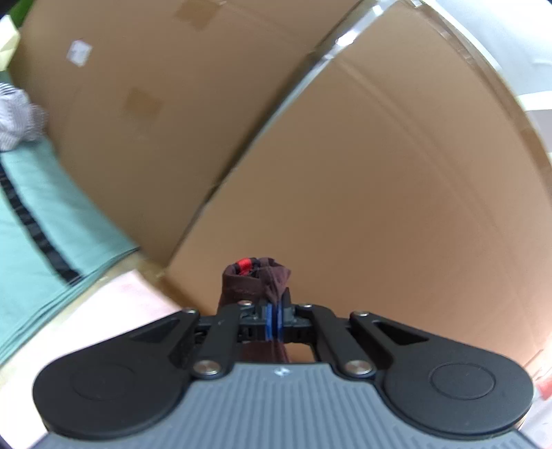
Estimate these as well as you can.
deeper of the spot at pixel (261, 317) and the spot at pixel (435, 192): The spot at pixel (435, 192)
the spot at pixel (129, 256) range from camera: 37.1 centimeters
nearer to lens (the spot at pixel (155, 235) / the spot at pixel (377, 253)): The spot at pixel (377, 253)
